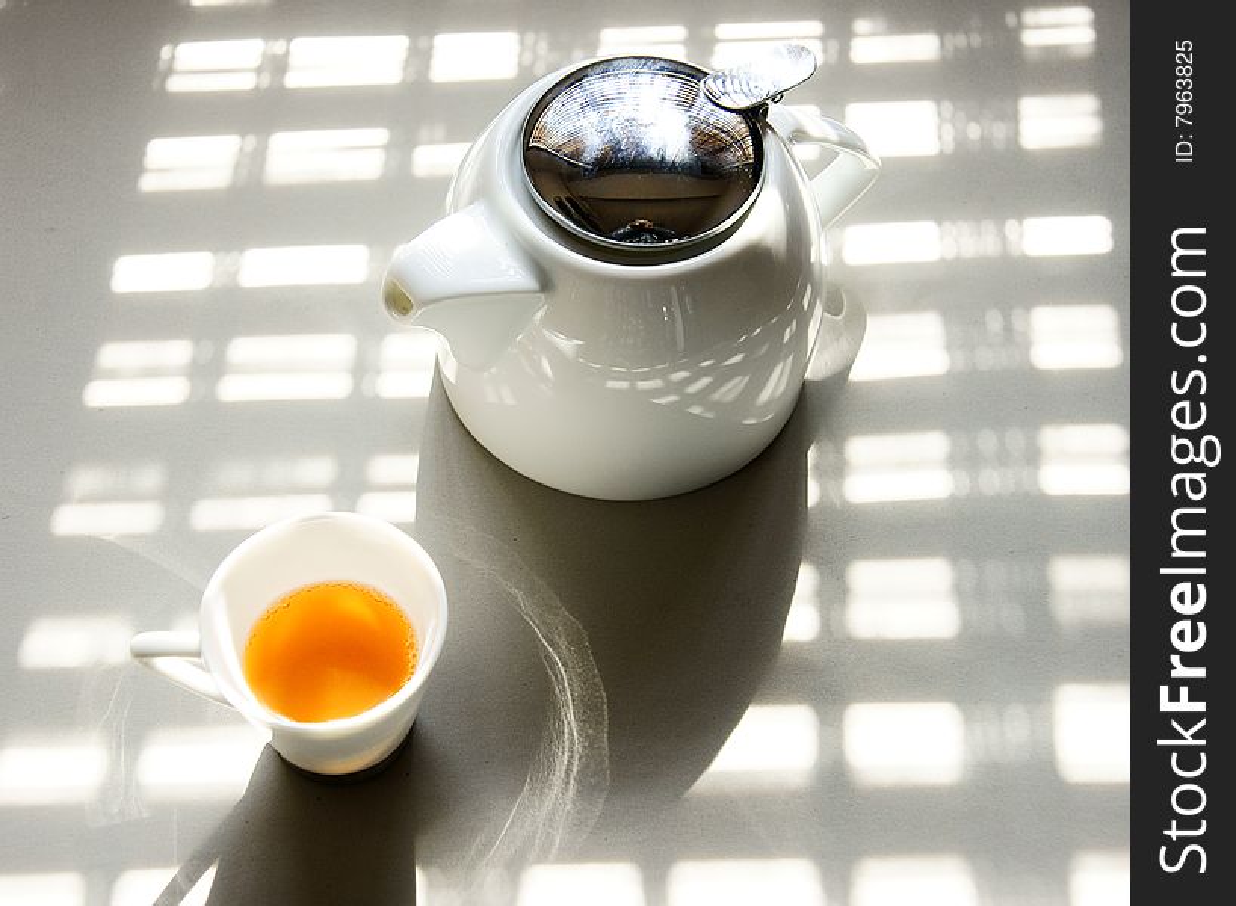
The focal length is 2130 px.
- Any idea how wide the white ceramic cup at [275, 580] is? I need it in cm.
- It's about 8.7 cm across.
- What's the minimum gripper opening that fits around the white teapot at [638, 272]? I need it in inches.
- Just about 5.7 in.
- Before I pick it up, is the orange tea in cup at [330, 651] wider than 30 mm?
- yes
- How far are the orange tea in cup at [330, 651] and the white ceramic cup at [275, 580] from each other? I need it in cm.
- Looks like 3.1 cm.
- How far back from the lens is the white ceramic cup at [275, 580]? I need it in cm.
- 72.9 cm from the camera.
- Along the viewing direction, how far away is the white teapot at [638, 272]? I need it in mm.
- Somewhere near 721 mm.
